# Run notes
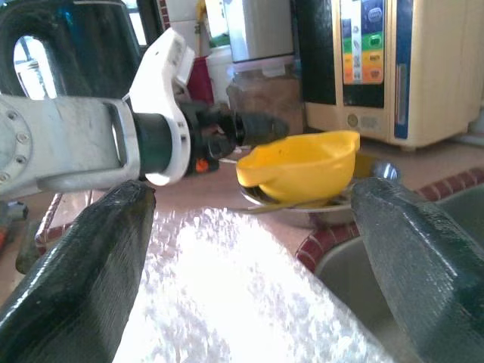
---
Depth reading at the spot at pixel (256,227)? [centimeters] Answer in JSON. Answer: {"value_cm": 20.3}
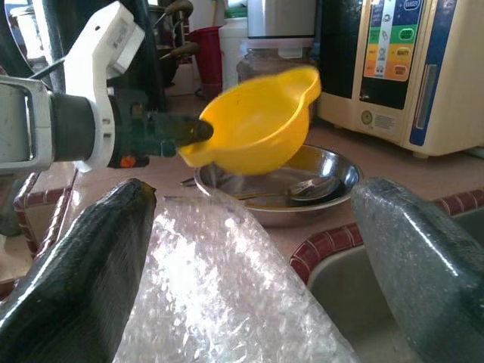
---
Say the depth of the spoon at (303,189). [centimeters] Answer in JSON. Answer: {"value_cm": 30.4}
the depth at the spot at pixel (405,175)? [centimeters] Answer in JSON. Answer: {"value_cm": 35.7}
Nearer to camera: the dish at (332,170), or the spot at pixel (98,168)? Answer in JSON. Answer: {"value": "spot at pixel (98,168)"}
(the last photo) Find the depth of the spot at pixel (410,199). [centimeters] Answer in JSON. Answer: {"value_cm": 7.5}
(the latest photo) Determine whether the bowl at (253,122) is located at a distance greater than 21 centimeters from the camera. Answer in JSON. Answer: {"value": true}
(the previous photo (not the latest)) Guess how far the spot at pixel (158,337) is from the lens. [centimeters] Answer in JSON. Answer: {"value_cm": 14.6}
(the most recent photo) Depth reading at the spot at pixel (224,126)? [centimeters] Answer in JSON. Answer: {"value_cm": 33.3}
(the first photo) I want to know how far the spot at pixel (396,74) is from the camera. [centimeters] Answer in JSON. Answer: {"value_cm": 36.1}
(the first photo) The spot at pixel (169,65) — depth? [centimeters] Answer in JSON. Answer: {"value_cm": 23.6}
